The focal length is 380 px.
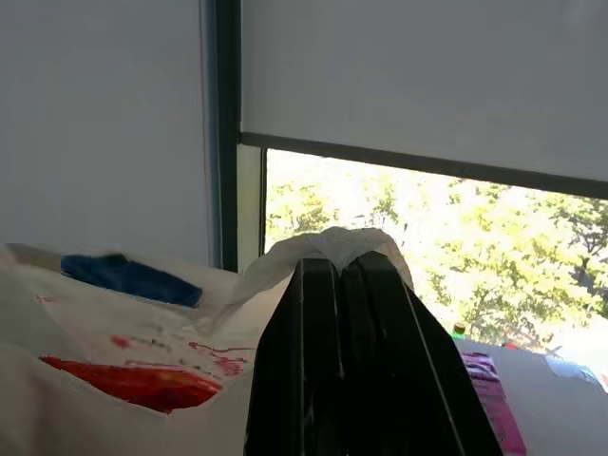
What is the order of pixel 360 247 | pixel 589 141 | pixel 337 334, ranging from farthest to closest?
pixel 589 141
pixel 360 247
pixel 337 334

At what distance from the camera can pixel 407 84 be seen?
67.6 cm

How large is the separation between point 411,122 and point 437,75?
0.292 ft

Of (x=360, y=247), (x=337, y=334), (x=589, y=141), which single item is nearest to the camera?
(x=337, y=334)

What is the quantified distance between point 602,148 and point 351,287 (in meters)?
0.731

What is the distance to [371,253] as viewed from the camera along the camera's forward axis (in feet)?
0.308

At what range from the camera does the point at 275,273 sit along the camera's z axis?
115mm

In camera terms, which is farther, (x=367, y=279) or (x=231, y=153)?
(x=231, y=153)

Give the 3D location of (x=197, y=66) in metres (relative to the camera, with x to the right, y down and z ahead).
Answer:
(-0.200, -0.315, 0.732)

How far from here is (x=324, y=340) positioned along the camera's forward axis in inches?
2.54

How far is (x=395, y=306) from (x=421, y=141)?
0.692 m

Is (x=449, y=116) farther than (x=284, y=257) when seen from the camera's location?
Yes

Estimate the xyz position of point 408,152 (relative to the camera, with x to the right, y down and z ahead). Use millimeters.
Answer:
(210, -144, 720)

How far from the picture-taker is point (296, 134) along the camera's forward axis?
0.774m

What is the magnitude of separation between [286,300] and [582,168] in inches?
29.07

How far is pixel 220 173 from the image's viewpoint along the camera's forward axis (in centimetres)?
81.3

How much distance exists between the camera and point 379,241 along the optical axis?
0.100 metres

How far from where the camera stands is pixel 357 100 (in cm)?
71.5

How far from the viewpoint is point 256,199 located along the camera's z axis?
0.940 m

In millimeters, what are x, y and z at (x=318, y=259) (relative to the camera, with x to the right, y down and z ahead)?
(5, 8, 91)

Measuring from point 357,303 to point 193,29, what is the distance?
2.541 feet

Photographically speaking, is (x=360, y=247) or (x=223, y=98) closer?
(x=360, y=247)

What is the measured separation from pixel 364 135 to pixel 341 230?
0.667 metres
